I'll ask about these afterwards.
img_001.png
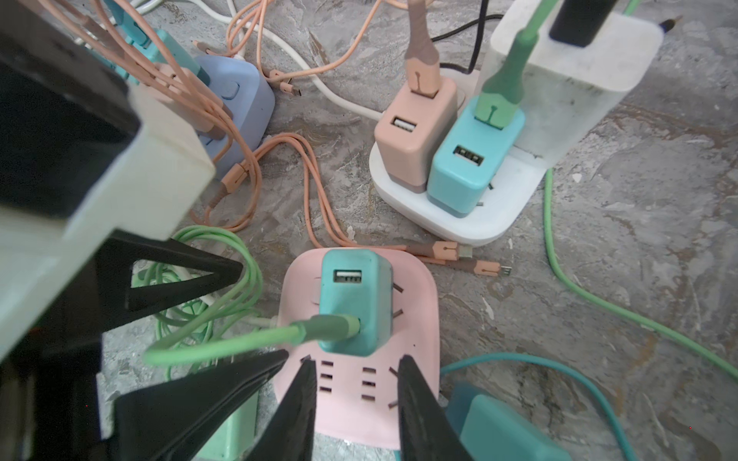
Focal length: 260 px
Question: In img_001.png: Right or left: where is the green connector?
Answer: right

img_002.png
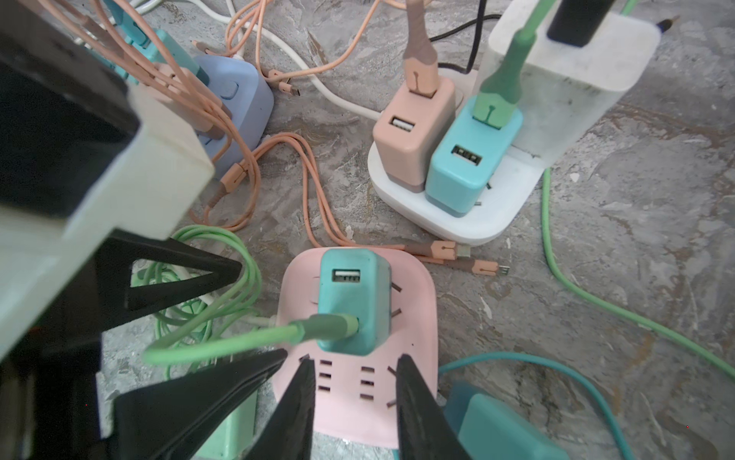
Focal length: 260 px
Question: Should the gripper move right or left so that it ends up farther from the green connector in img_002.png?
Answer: left

